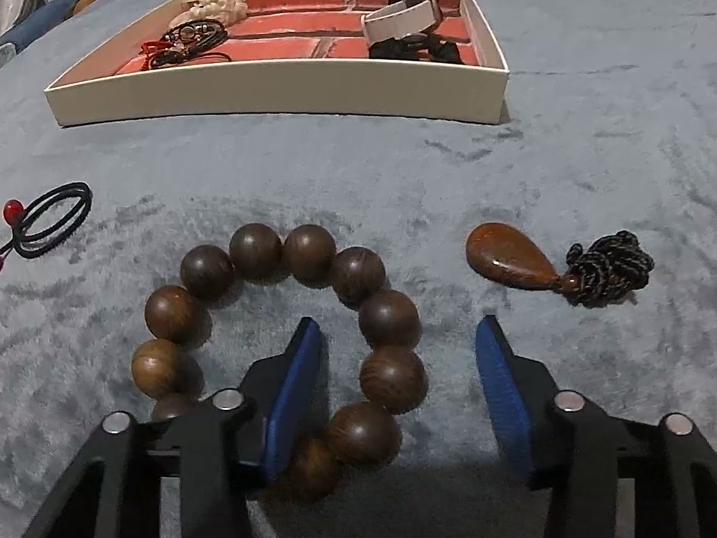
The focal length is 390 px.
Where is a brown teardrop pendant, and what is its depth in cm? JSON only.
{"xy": [501, 254], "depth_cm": 14.2}
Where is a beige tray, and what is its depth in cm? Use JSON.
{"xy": [84, 95], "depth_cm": 19.6}
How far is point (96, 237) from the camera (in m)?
0.143
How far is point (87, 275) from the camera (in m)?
0.128
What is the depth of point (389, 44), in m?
0.240
